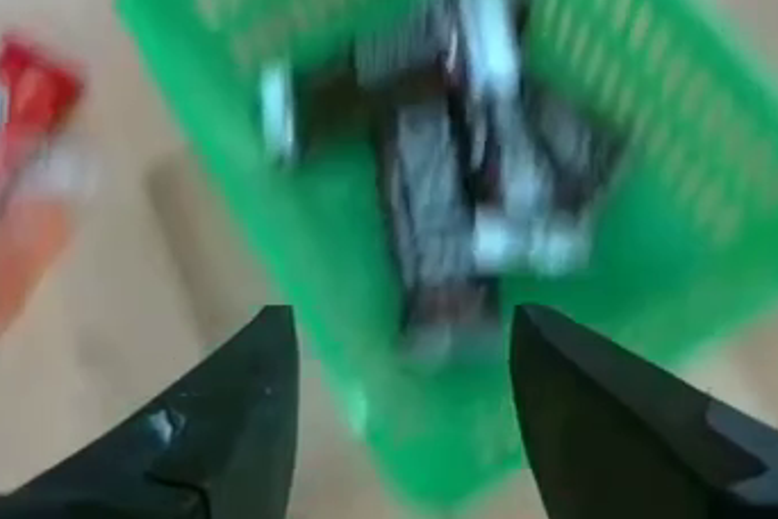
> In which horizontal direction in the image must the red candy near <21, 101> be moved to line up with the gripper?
Right
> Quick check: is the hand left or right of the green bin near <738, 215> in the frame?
Left
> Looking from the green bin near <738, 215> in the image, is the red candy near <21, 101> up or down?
Up
